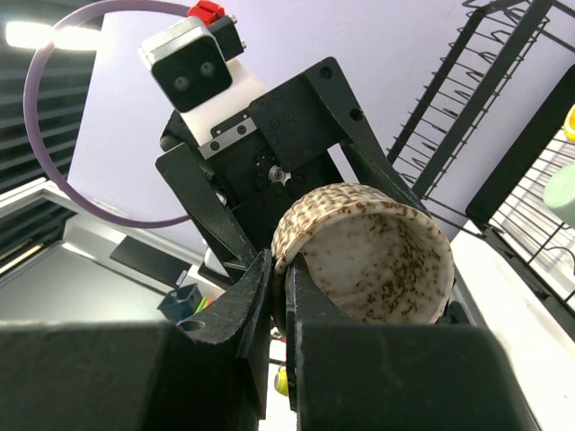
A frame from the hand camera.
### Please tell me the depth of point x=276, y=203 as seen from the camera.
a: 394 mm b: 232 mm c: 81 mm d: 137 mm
b

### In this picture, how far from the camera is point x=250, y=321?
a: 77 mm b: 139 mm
a

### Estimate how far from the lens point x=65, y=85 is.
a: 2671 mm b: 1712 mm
a

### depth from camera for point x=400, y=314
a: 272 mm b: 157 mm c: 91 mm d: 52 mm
b

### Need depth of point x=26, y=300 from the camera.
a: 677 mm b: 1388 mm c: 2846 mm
c

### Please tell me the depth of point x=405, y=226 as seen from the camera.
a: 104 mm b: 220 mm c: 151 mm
c

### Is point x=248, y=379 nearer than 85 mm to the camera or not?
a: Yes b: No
a

